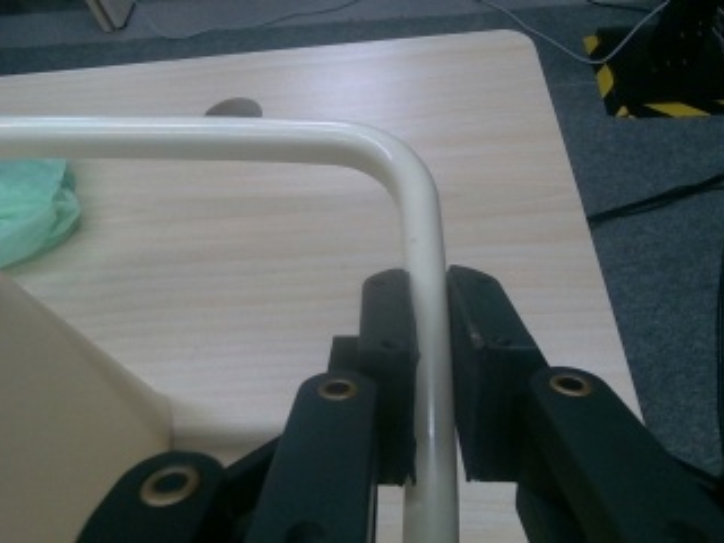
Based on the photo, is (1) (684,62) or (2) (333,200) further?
(1) (684,62)

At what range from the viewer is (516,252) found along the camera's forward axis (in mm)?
305

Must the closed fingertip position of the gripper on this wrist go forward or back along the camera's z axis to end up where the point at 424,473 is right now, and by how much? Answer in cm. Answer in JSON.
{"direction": "back", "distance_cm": 3.0}

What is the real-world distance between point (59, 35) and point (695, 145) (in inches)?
76.09

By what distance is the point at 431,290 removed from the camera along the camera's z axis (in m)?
0.10

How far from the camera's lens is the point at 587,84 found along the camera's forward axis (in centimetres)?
124.1

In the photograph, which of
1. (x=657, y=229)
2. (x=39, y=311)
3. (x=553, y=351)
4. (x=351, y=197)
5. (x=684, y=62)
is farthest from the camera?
(x=684, y=62)

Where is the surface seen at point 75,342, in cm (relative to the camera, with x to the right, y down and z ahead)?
(-11.5, 2.9, 20.2)

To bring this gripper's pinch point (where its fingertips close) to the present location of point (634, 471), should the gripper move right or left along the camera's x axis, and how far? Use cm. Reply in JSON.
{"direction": "right", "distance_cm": 1.6}

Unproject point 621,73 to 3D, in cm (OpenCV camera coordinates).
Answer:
(66.8, -51.1, 123.4)

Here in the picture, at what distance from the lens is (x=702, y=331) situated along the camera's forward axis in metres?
0.89

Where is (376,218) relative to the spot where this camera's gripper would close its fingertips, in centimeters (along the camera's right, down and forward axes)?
(-0.3, -4.2, 22.0)

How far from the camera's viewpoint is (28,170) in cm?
35.8

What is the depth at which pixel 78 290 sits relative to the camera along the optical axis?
331mm

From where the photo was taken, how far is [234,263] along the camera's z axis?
0.33 metres

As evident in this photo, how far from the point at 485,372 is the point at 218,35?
68.87 inches

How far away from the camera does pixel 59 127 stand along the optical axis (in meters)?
0.13

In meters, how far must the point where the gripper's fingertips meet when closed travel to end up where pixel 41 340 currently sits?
0.14

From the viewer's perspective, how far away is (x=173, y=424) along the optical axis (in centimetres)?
27.6

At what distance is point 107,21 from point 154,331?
170.8 centimetres

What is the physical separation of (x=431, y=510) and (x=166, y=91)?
0.44 meters

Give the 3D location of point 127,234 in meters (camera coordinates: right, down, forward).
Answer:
(-0.164, -0.026, 0.351)

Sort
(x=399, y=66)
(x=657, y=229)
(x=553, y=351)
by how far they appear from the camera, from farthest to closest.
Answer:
(x=657, y=229) > (x=399, y=66) > (x=553, y=351)

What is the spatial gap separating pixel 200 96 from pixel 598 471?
0.43 metres

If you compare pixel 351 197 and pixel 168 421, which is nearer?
pixel 168 421

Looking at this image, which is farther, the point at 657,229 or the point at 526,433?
the point at 657,229

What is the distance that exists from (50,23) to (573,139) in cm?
174.5
